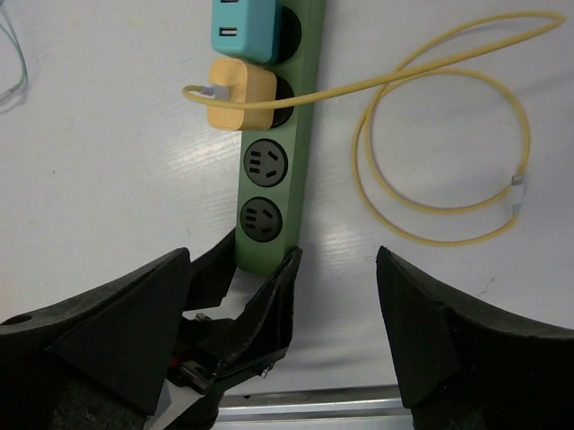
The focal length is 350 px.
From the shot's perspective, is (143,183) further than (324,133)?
Yes

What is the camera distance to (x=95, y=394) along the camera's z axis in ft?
0.262

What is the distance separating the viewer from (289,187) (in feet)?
0.858

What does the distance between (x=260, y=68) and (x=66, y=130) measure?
250 millimetres

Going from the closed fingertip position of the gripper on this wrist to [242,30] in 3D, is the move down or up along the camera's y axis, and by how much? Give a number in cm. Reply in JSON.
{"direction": "up", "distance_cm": 12.4}

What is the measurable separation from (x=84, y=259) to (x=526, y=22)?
0.453 meters

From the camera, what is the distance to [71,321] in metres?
0.074

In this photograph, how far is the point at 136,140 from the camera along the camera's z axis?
0.333 m

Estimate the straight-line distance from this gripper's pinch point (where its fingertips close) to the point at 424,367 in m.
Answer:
0.074

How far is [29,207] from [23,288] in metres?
0.113

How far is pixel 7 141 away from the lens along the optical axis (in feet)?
1.264

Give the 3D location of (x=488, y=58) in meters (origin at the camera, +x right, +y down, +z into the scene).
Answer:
(0.131, -0.105, 0.235)

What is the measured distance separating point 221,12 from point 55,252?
346 millimetres

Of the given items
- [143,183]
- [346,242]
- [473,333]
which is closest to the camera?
[473,333]

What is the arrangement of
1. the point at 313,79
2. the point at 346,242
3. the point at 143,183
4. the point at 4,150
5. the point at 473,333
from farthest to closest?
the point at 4,150 > the point at 143,183 > the point at 346,242 > the point at 313,79 > the point at 473,333

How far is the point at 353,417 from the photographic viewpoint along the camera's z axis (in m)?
0.331

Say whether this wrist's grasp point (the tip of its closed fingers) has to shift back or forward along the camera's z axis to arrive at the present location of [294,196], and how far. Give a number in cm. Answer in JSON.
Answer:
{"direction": "forward", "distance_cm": 12.4}

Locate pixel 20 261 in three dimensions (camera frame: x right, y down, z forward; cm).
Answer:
(-33.4, 5.8, 42.5)

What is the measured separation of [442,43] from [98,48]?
29.8cm

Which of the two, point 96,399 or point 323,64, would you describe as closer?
point 96,399

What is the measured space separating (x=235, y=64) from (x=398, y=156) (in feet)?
0.446

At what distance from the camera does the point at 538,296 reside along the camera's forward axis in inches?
10.22

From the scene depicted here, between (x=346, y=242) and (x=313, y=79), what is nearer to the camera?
(x=313, y=79)

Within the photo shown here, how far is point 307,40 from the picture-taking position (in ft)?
0.783

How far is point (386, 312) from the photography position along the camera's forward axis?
0.128 m

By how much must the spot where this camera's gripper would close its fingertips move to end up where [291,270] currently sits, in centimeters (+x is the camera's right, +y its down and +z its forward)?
(0.4, 2.7, 13.1)

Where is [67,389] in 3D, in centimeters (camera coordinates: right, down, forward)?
(-4.6, 3.6, 7.0)
